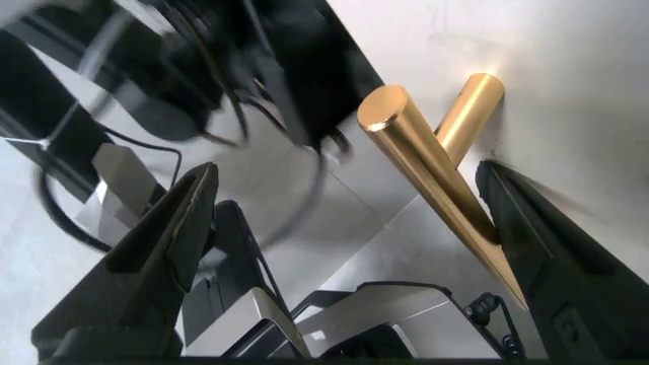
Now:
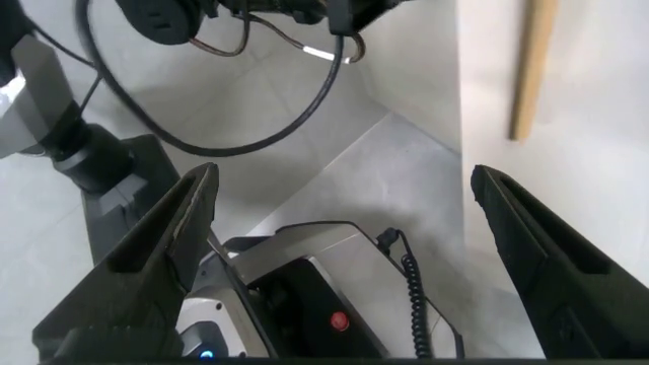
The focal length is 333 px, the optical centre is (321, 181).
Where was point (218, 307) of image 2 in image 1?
out of view
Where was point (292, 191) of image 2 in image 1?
[379, 228]
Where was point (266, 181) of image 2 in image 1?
[351, 220]
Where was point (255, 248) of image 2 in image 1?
[337, 304]
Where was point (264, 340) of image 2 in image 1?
out of view
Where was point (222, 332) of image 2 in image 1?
out of view
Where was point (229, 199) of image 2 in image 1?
[315, 238]
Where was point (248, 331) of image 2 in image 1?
out of view
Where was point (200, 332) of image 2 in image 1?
out of view
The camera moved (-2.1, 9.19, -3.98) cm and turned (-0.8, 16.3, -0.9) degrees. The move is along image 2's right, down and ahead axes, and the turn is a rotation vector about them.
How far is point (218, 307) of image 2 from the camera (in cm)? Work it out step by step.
In image 1: out of view, so can't triangulate
Depth by eye ≈ 37.2 cm
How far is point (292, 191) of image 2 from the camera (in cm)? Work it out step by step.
In image 1: (379, 228)
Lens distortion: small
Corrected for the turn = (379, 228) rotated by (0.8, -16.3, 0.9) degrees = (283, 223)
Parallax in y = 223 − 191 = 32 px
Pixels from centre = 223 − 181 = 42 px
Depth = (focal length × move down − pixels from centre × move ahead) / parallax = (333 × 9.19 − 42 × (-3.98)) / 32 = (3060.27 − (-167.16)) / 32 = 3227.43 / 32 = 100.9 cm
